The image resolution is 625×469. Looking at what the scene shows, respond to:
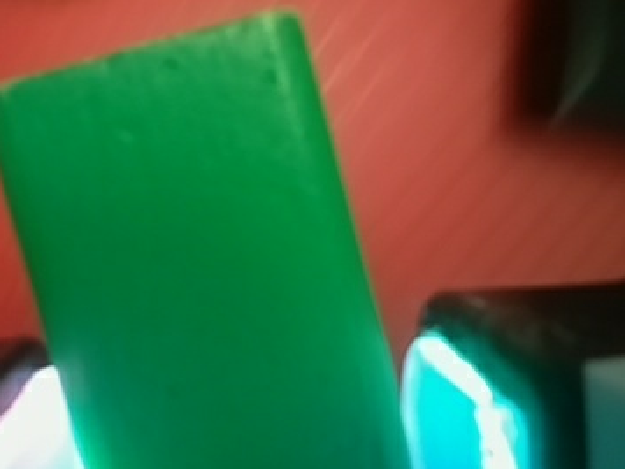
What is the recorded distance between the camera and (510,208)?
157 millimetres

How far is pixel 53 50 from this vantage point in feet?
0.439

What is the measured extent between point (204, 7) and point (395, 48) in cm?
5.0

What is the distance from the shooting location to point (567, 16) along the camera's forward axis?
0.132 metres

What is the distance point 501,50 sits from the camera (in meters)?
0.154

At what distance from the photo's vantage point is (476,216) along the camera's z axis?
0.156 m

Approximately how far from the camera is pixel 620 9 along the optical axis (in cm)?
13.4

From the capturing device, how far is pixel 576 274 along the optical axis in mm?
162

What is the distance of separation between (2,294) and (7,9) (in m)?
0.071

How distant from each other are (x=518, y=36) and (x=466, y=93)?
2.2 cm

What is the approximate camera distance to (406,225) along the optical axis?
0.500ft

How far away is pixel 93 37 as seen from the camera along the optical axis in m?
0.135

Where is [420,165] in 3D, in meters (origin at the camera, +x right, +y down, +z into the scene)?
(0.028, -0.017, 0.152)

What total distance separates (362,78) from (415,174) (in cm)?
2.8

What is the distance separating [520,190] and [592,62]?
0.038 m

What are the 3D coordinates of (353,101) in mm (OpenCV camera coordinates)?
(11, -34, 148)

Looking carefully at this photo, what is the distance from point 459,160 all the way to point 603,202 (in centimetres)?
4.2

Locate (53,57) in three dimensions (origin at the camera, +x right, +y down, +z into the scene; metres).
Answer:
(-0.064, -0.043, 0.134)
